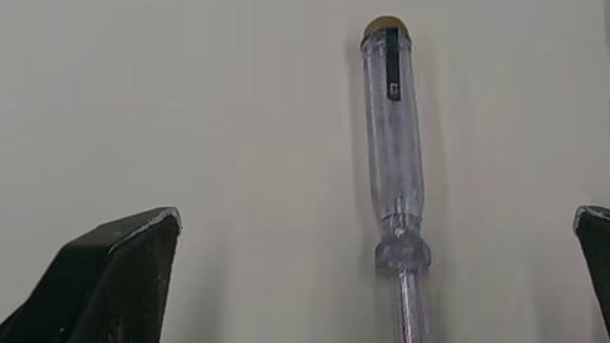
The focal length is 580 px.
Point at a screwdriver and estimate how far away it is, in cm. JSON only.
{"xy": [403, 254], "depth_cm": 13.5}
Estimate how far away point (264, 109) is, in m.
0.169
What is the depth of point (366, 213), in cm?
15.4
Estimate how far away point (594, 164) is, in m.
0.163
